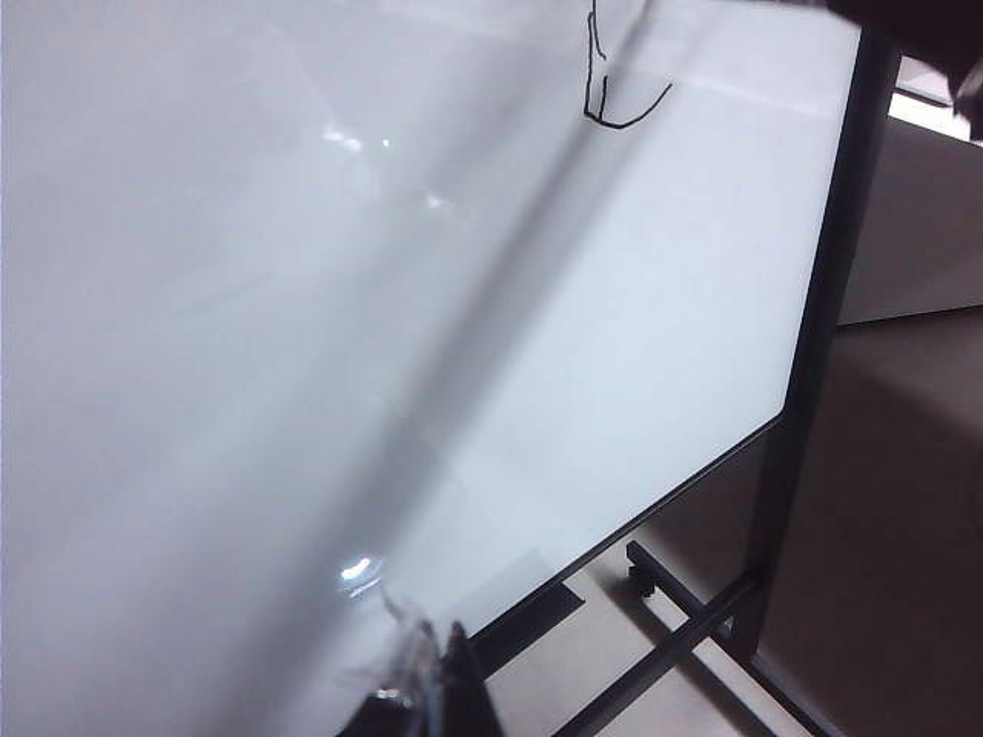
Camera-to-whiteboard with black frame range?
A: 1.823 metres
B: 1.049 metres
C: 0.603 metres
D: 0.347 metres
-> D
